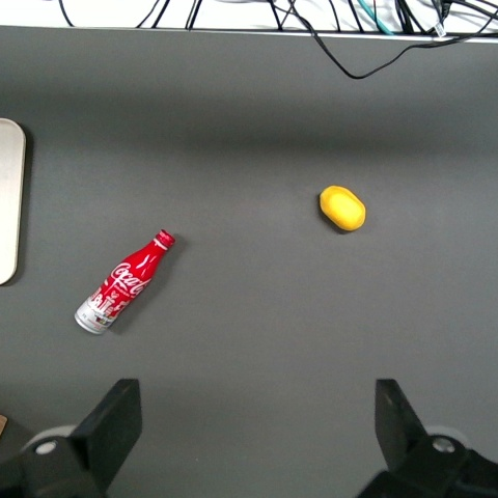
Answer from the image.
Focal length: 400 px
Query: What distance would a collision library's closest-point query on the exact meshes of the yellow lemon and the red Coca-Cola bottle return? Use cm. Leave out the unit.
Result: 23.8
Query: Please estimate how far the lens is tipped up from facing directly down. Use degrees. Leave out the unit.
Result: 2
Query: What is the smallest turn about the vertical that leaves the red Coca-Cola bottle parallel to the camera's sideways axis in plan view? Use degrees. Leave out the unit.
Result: 48
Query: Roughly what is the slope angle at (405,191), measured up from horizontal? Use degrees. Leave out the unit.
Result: 0
